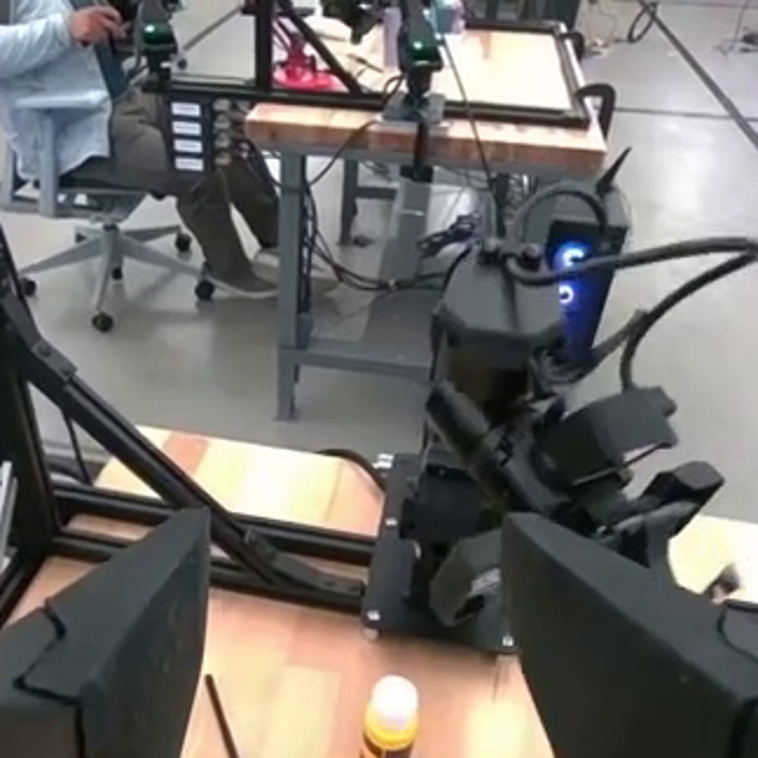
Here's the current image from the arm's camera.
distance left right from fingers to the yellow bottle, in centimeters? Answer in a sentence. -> The lateral offset of the yellow bottle from the gripper fingertips is 4.8 cm to the right.
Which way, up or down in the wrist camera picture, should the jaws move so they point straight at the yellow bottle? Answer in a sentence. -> For pointing at the yellow bottle, the required shift in the wrist image is down.
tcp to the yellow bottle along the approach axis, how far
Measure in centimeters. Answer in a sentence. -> Looking down the gripper's axis, the fingertips are behind the yellow bottle by 27.9 cm.
